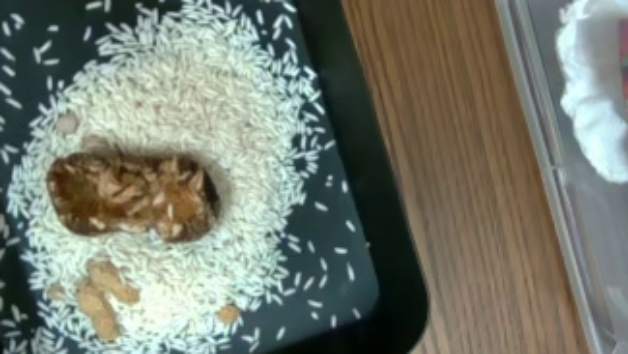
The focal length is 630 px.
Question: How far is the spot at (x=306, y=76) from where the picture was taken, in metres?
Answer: 0.290 m

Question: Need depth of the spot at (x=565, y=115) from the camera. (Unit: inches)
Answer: 12.1 in

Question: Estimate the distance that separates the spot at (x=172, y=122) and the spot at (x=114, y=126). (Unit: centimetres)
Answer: 2.5 cm

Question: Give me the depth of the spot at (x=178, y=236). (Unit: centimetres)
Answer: 26.4 cm

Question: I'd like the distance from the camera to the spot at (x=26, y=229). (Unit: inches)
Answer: 10.4 in

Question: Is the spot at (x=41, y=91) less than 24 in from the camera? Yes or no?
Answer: yes

